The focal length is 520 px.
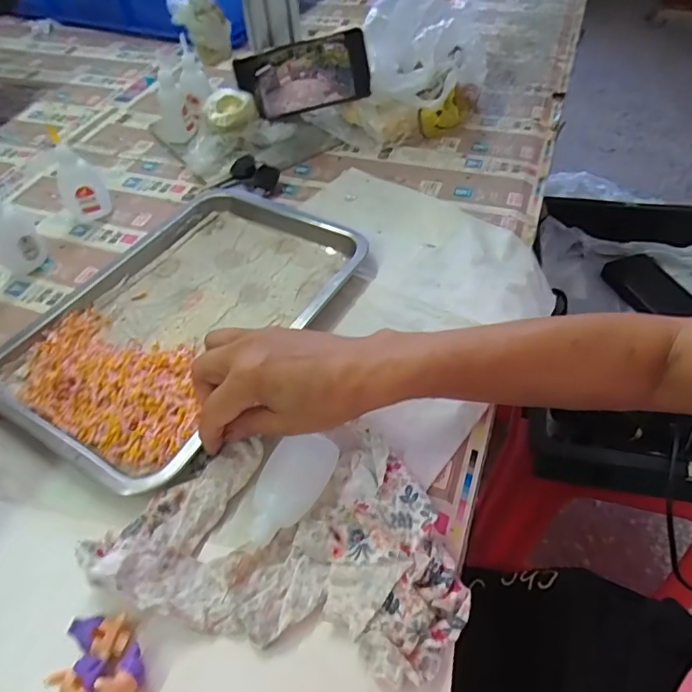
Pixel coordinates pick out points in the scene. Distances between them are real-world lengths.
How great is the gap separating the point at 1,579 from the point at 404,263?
1.291 ft

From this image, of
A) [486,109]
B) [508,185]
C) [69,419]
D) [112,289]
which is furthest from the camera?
[486,109]

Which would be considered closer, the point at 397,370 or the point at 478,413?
the point at 397,370

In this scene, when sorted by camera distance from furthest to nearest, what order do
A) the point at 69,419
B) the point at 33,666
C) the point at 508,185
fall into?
the point at 508,185, the point at 69,419, the point at 33,666

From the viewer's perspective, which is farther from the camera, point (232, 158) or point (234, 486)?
point (232, 158)

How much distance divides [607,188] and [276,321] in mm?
1590

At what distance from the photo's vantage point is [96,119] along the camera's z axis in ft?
2.424

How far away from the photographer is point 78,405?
15.79 inches

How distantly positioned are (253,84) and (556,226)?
470 millimetres

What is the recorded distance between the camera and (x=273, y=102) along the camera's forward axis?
0.656m

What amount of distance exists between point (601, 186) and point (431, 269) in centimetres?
146.6

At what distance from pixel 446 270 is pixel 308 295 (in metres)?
0.131

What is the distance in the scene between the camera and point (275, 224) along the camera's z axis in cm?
54.2

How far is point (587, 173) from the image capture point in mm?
1684

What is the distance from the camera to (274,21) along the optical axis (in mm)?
648

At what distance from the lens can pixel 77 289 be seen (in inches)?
20.23

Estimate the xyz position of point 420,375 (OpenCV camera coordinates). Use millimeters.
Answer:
(46, 18, 323)

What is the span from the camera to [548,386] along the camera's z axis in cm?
35.3

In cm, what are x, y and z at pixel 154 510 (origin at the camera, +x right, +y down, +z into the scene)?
(-12.5, 10.7, 34.1)

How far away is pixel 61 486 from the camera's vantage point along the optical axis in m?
0.371

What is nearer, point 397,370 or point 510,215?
point 397,370

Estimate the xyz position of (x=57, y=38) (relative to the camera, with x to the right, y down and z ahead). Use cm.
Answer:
(-51.9, -55.3, 94.3)

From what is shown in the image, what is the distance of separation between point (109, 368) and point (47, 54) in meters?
0.789
